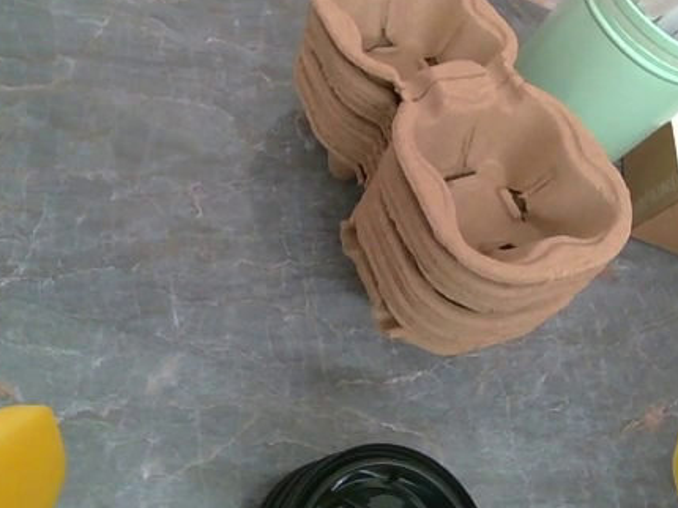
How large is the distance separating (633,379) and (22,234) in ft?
1.245

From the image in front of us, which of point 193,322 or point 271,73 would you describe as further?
point 271,73

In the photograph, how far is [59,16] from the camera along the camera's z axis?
15.22 inches

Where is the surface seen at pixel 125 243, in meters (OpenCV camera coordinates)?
(-0.117, -0.006, 0.344)

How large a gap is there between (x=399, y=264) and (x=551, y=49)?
0.599ft

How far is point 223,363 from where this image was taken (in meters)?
0.335

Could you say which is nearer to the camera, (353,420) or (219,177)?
(353,420)

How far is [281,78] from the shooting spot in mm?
419

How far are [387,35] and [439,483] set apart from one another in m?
0.251

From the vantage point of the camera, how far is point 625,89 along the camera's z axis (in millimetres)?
344

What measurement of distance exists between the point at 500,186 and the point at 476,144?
27 millimetres

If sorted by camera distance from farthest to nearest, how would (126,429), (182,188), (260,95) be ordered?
(260,95), (182,188), (126,429)

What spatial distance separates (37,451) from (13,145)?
304mm

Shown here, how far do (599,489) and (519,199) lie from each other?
18.5 cm

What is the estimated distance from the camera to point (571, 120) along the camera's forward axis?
11.89 inches

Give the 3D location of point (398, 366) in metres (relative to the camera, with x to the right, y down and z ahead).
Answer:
(0.034, 0.065, 0.363)

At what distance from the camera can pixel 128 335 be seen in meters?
0.327

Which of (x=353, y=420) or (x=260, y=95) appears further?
(x=260, y=95)

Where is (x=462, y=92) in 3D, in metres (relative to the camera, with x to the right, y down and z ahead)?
(0.060, -0.079, 0.295)

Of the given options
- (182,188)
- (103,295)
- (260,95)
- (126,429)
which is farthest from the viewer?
(260,95)

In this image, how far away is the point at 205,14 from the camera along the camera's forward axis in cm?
42.2

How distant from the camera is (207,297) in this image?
1.134ft

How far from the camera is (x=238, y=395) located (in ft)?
1.086
